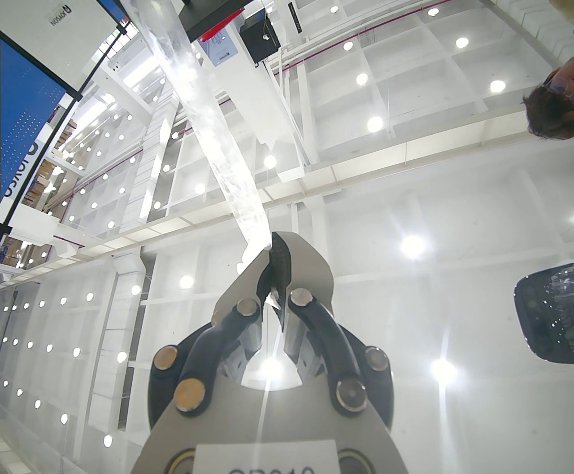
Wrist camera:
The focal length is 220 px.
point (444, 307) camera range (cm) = 259
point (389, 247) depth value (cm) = 296
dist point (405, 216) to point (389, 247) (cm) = 52
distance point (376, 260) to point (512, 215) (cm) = 186
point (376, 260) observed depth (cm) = 297
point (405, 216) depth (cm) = 303
